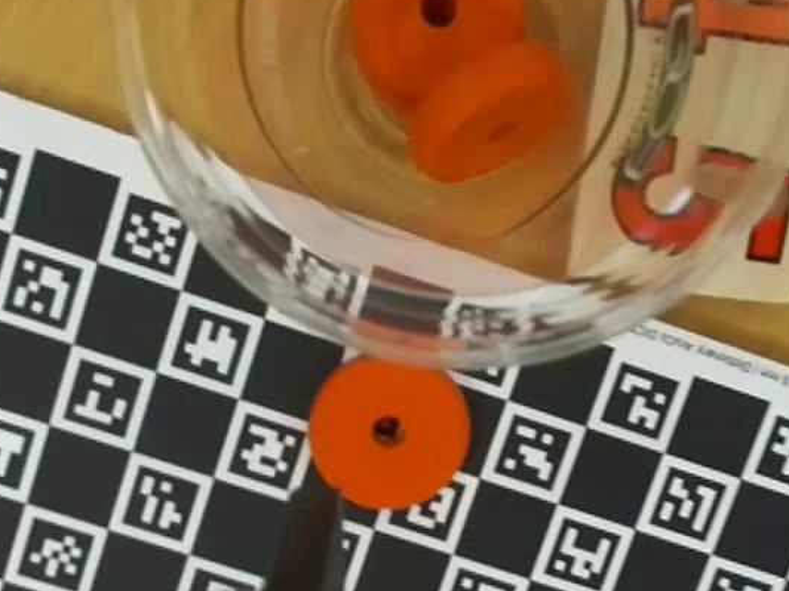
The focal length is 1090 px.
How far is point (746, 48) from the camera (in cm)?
23.6
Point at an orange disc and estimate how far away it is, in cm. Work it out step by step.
Pixel: (392, 409)
Edges: (310, 421), (467, 453)
Apparent span = √((467 − 310)² + (453 − 421)²) = 160 px
Real span ≈ 3.6 cm
Distance from the camera = focal length × real span / apparent span = 1090 × 3.6 / 160 = 24.5 cm
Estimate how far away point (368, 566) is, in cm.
26.1
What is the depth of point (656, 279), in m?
0.25
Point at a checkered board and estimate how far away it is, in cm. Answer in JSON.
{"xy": [656, 568], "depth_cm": 26.4}
